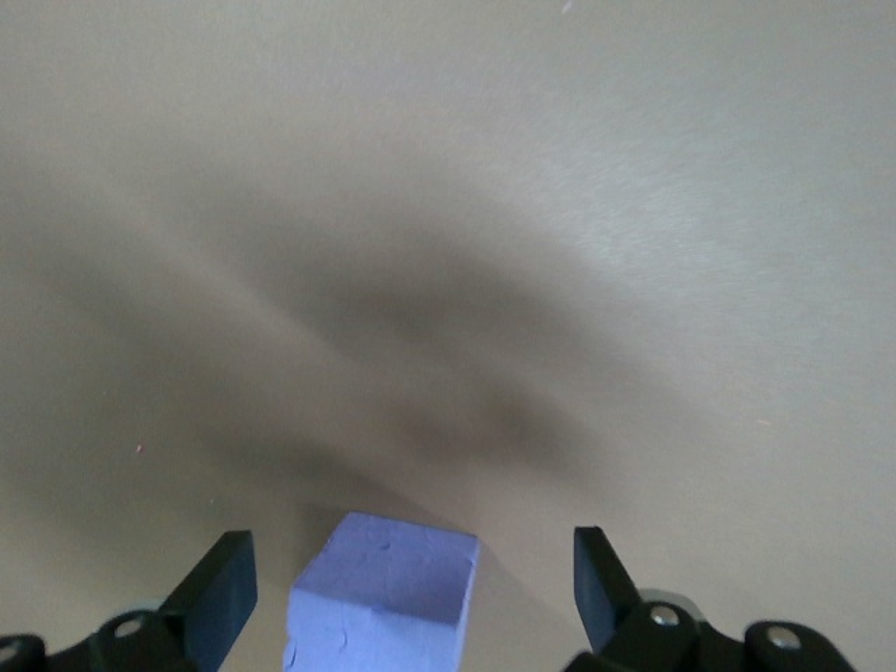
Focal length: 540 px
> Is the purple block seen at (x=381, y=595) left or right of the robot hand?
left
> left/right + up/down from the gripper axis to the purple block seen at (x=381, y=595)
1.3 centimeters left, 3.2 centimeters down
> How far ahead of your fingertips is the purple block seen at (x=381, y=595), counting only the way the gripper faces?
1.9 centimeters
